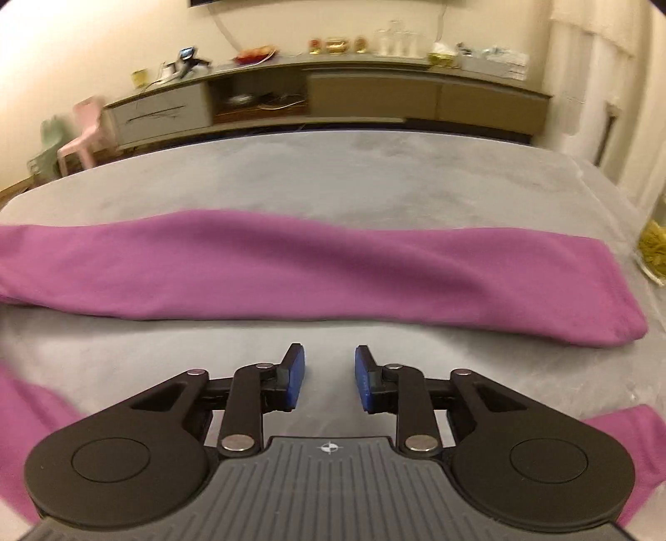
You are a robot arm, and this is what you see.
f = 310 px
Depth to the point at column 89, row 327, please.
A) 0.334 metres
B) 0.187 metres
B) 0.187 metres

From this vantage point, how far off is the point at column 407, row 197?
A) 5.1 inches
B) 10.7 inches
B) 10.7 inches

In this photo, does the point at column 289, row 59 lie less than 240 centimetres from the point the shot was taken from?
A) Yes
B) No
A) Yes

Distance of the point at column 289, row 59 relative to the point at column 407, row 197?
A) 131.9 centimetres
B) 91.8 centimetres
A) 131.9 centimetres

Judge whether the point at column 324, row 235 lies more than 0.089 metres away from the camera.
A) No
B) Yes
B) Yes

